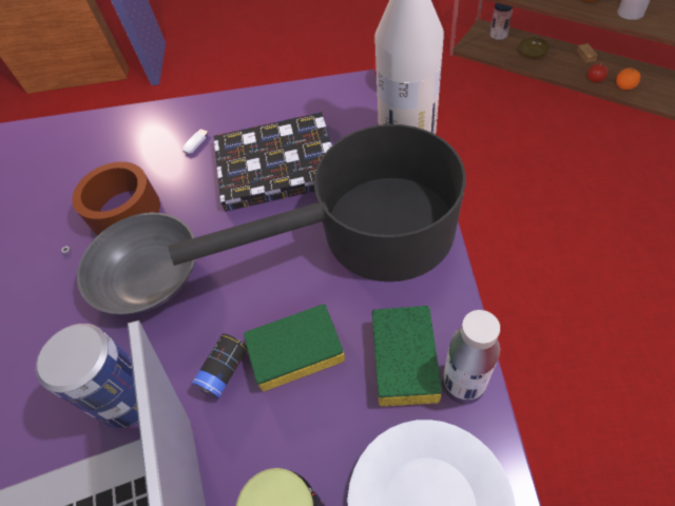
- the pot at (372, 199) depth from viewpoint: 68.0cm
- the plug at (194, 141) depth from viewpoint: 76.9cm
- point-to-point distance the point at (313, 251)–the point at (430, 325): 18.5cm
- range to the battery at (219, 366): 53.9cm
- Euclidean distance the plug at (194, 141) to the pot at (372, 199): 29.2cm
- the bowl at (134, 265) z distance from camera: 65.8cm
